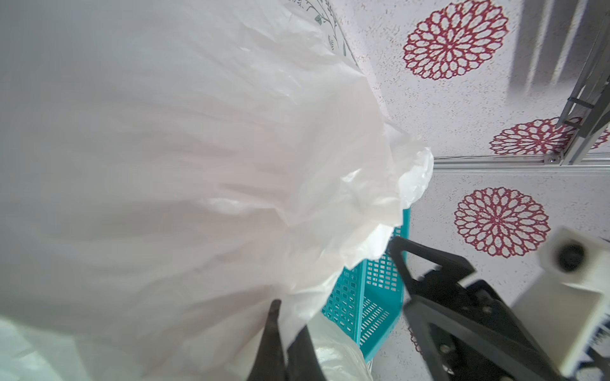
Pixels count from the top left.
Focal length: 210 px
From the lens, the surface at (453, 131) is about 0.645 m away.
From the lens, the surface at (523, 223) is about 0.627 m away.
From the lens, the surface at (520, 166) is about 0.653 m away.
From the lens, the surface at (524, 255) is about 0.604 m away.
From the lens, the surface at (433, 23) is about 0.406 m away.
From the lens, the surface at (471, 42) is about 0.416 m away.
